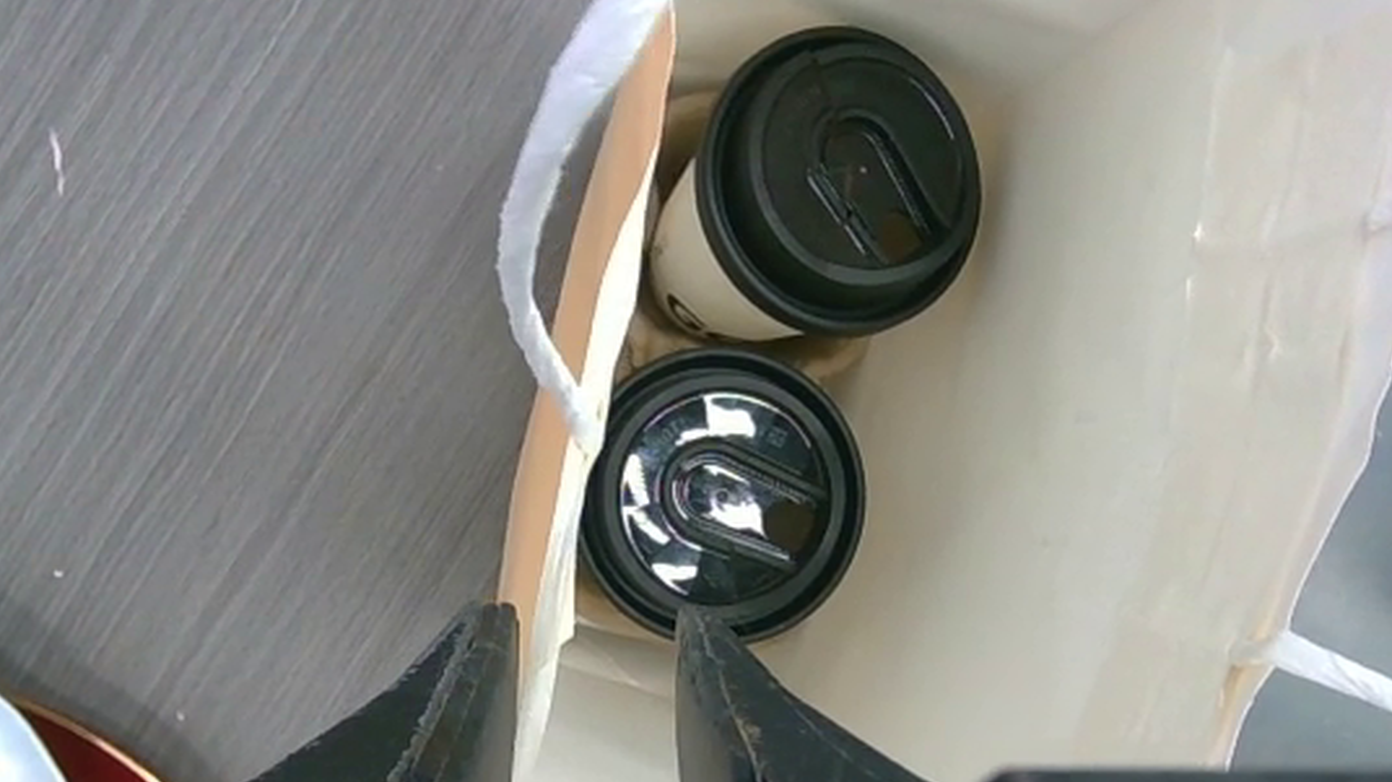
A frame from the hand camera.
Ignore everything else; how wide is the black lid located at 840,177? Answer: Approx. 8.0 centimeters.
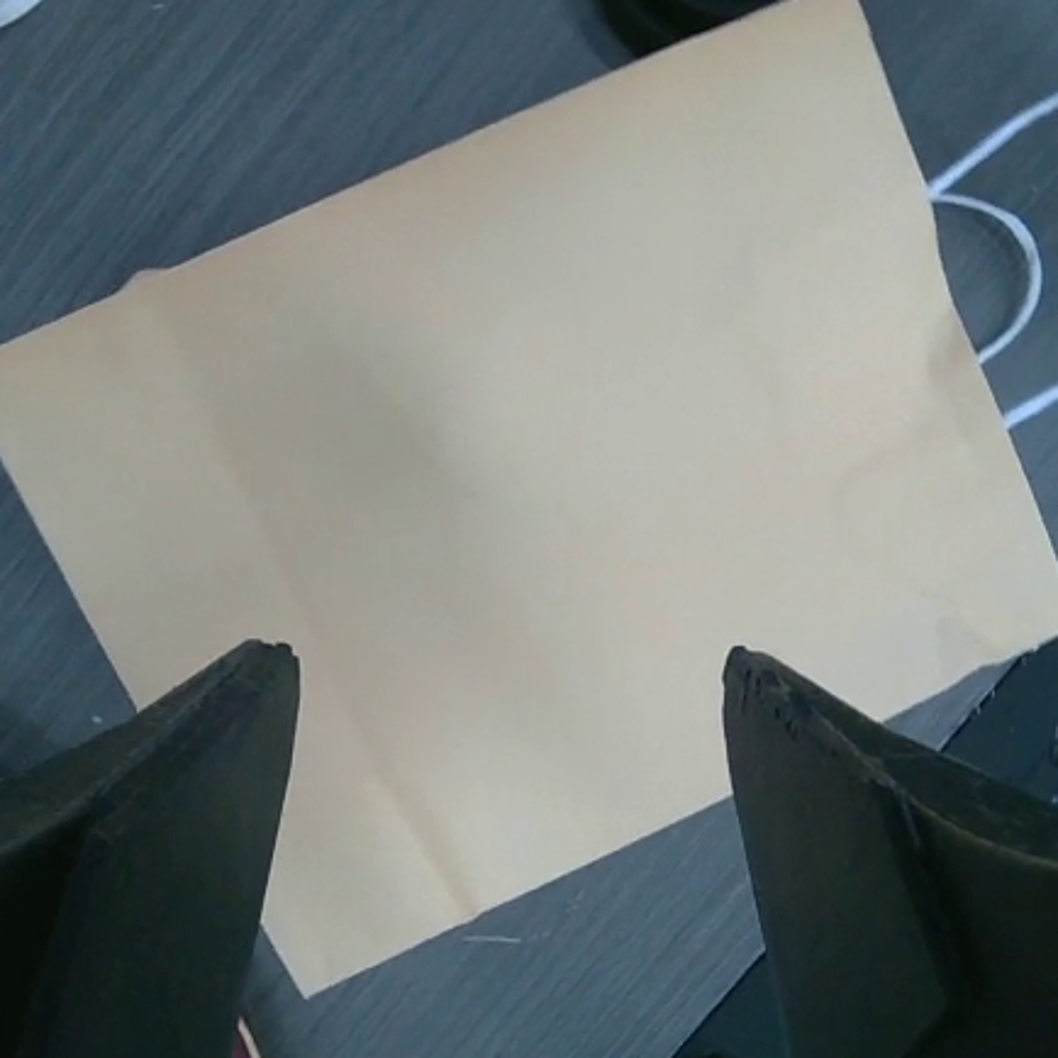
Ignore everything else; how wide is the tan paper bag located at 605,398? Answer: Approx. 26.5 centimeters.
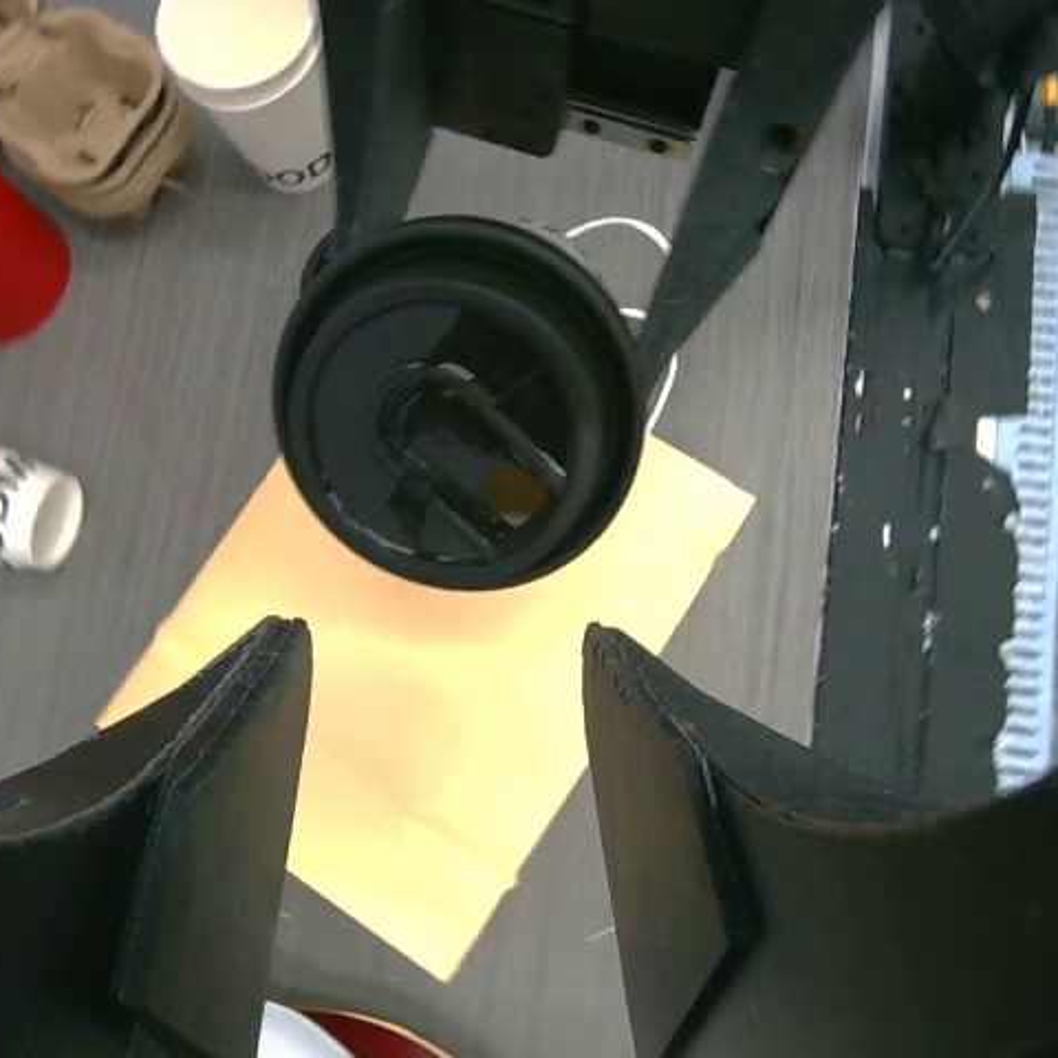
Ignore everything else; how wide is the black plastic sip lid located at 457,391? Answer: Approx. 8.3 centimeters.
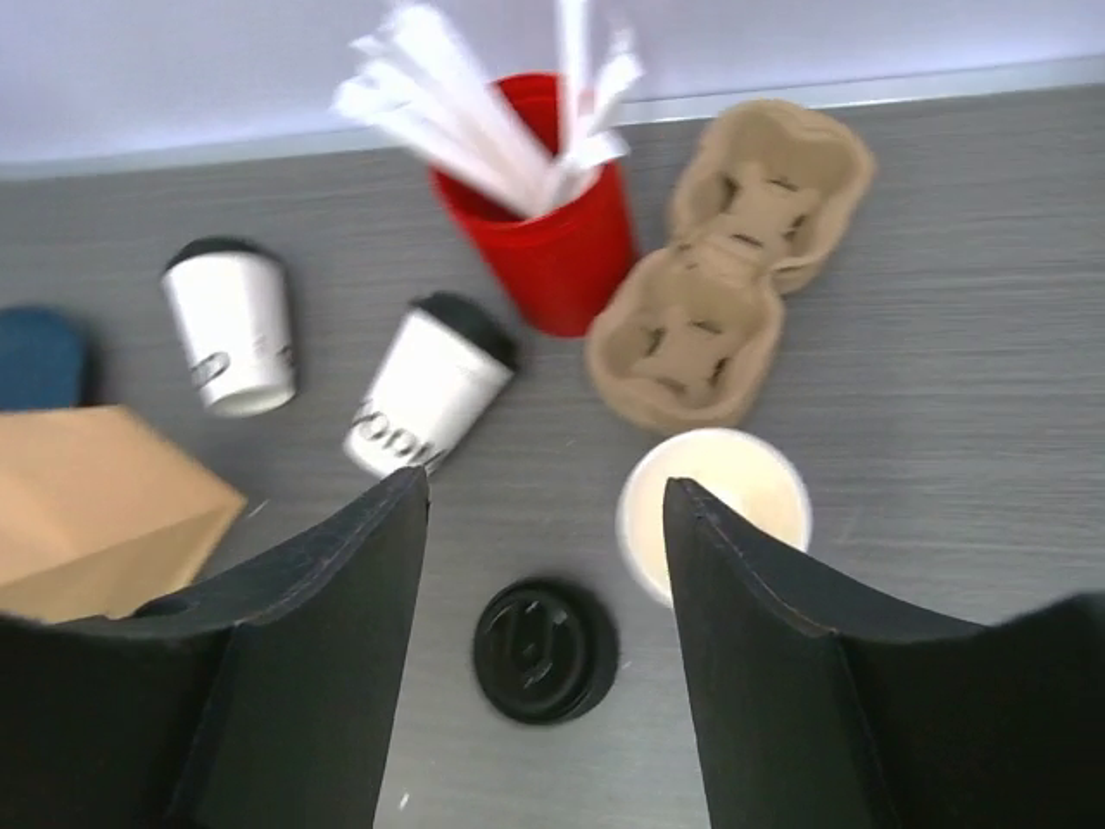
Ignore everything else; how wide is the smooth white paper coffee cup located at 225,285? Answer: Approx. 8.3 centimeters.
